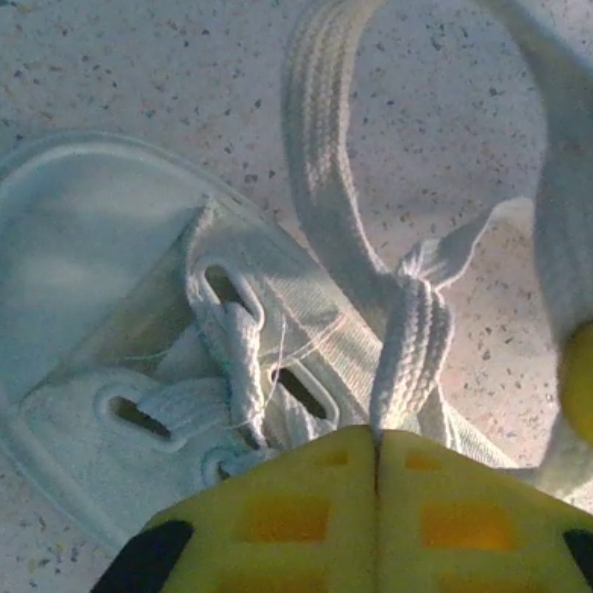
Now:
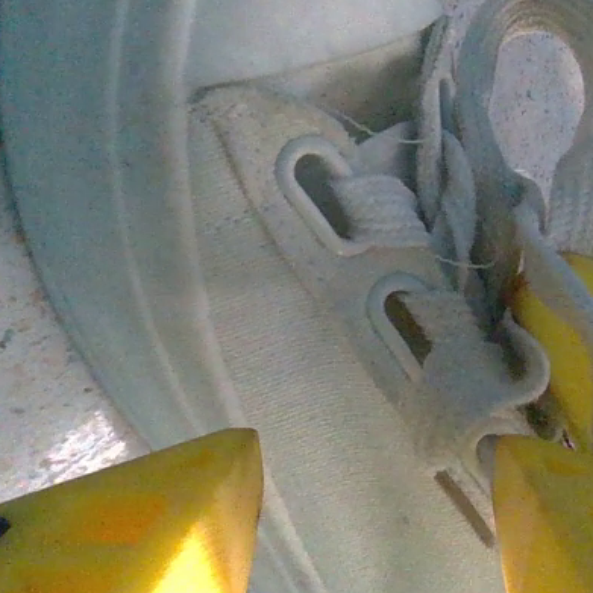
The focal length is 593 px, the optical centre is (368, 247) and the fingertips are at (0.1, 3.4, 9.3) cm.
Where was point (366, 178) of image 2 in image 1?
[156, 394]
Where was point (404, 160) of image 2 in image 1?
[203, 348]
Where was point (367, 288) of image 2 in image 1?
[198, 469]
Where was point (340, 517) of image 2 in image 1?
out of view
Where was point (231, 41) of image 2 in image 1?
[19, 366]
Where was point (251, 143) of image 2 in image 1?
[70, 414]
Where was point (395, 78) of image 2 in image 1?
[165, 295]
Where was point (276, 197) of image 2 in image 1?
[109, 436]
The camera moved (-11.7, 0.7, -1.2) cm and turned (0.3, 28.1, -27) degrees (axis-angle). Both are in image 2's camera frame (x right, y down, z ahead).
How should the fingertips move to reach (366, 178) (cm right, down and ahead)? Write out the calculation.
Match in image 1: (156, 394)
Lens distortion: small
With the camera's turn undone = (156, 394) rotated by (-0.3, -28.1, 27) degrees = (-350, 212)
Parallax in x = -350 - 366 = -716 px
Pixels from centre = -350 - 368 = -718 px
Depth = (focal length * move right - pixels from centre * move ahead) / parallax = (593 * (-11.7) - (-718) * (-1.2)) / (-716) = (-6938.1 - 861.6) / (-716) = -7799.7 / (-716) = 10.9 cm
Right of the camera = (x - centre x) * depth / focal length = (366 - 368) * 10.9 / 593 = 0.0 cm
Down from the camera = (y - centre y) * depth / focal length = (178 - 247) * 10.9 / 593 = -1.3 cm
Offset = (right, down, depth) - fingertips = (0.0, -1.3, 10.9) - (0.1, 3.4, 9.3) = (-0.1, -4.7, 1.6) cm
Between the fingers? no
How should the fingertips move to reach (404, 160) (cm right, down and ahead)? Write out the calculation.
Match in image 1: (203, 348)
Lens distortion: small
With the camera's turn undone = (203, 348) rotated by (-0.3, -28.1, 27) degrees = (-230, 186)
Parallax in x = -230 - 404 = -634 px
Pixels from centre = -230 - 368 = -598 px
Depth = (focal length * move right - pixels from centre * move ahead) / parallax = (593 * (-11.7) - (-598) * (-1.2)) / (-634) = (-6938.1 - 717.6) / (-634) = -7655.7 / (-634) = 12.1 cm
Right of the camera = (x - centre x) * depth / focal length = (404 - 368) * 12.1 / 593 = 0.7 cm
Down from the camera = (y - centre y) * depth / focal length = (160 - 247) * 12.1 / 593 = -1.8 cm
Offset = (right, down, depth) - fingertips = (0.7, -1.8, 12.1) - (0.1, 3.4, 9.3) = (0.6, -5.2, 2.8) cm
Between the fingers? no
